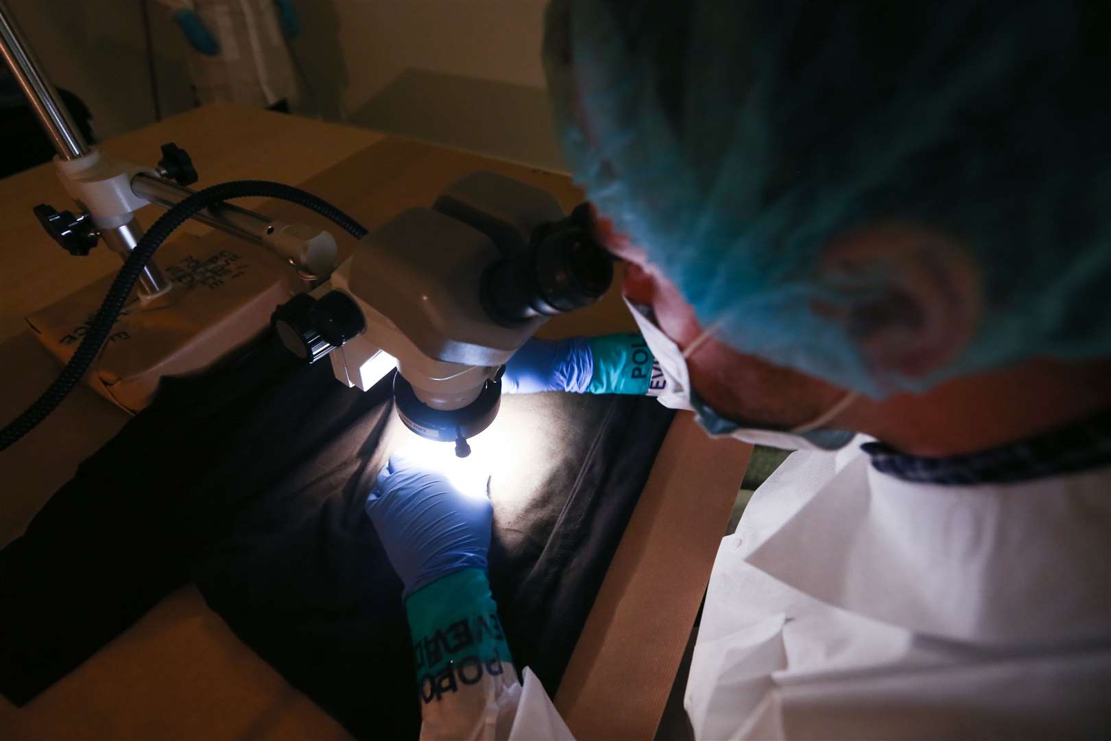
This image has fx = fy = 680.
[INFO] the mask ear loop at 801,427 distance from viewpoint (millimetres): 391
[INFO] the vertical metal rod at 125,248_width (millimetres): 23
[INFO] closer to viewer the cardboard box vs the blue nitrile glove at 440,575: blue nitrile glove
